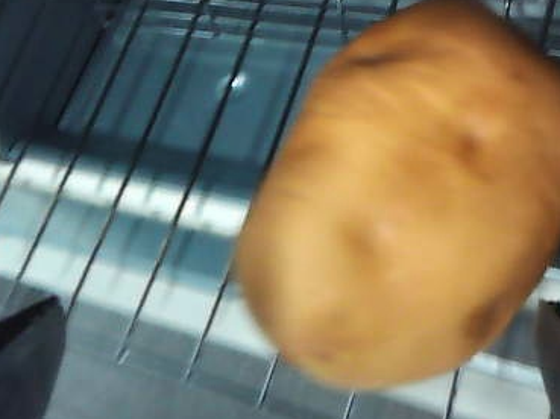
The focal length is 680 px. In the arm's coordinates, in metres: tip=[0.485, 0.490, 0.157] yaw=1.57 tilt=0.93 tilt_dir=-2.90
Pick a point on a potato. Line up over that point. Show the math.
Potato: at (418, 192)
Where the gripper would land: (312, 315)
Error right in the picture ≈ 0.024 m
Error up in the picture ≈ 0.014 m
Picture right, in the arm's axes = (cos(yaw), sin(yaw)) = (cos(1.57), sin(1.57)) = (0.001, 1.000)
Picture up, in the arm's axes = (-sin(yaw), cos(yaw)) = (-1.000, 0.001)
Move = error right * picture right + error up * picture up = 0.024 * (0.001, 1.000) + 0.014 * (-1.000, 0.001) = (-0.014, 0.024) m
Goal = tip + move = (0.485, 0.490) + (-0.014, 0.024) = (0.471, 0.514) m
Distance to move = sqrt((-0.014)^2 + 0.024^2) = 0.028 m
Already lined up (within 0.02 m)? 0.028 >= 0.02, so no
